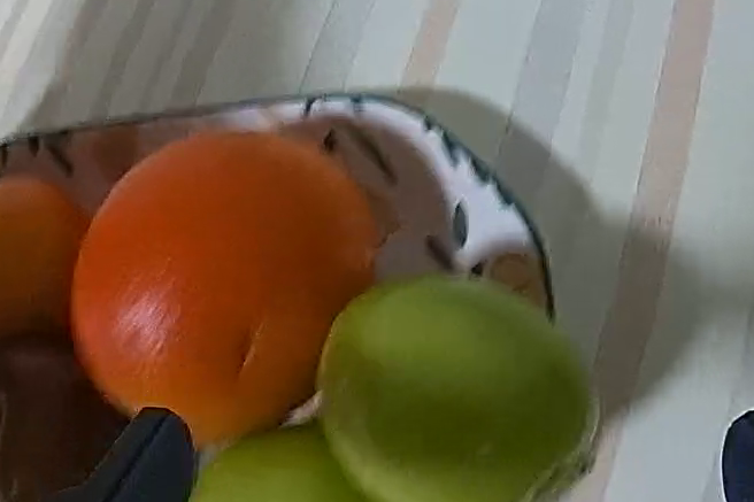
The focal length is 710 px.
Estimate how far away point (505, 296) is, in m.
0.14
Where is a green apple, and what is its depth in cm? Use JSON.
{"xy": [456, 407], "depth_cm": 12.8}
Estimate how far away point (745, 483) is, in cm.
10.0
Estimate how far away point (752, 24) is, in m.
0.21
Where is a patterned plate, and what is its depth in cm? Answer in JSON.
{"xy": [444, 210], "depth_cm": 19.9}
